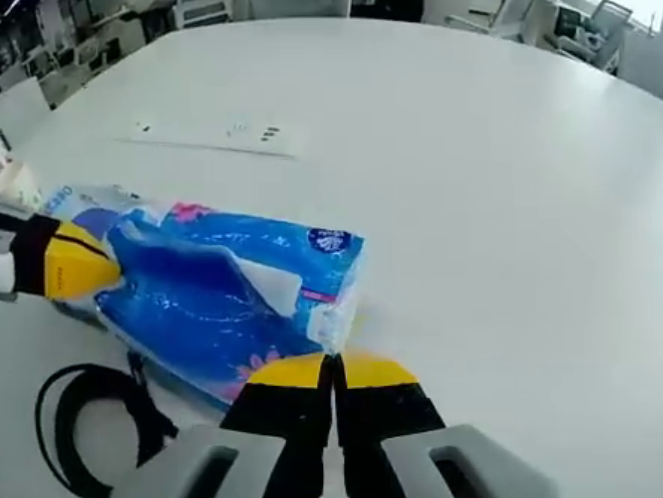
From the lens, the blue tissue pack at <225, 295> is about 14 centimeters away.
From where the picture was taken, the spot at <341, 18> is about 67 centimeters away.
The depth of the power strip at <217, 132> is 35 centimeters.
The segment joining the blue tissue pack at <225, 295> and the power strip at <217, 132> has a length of 28 centimeters.
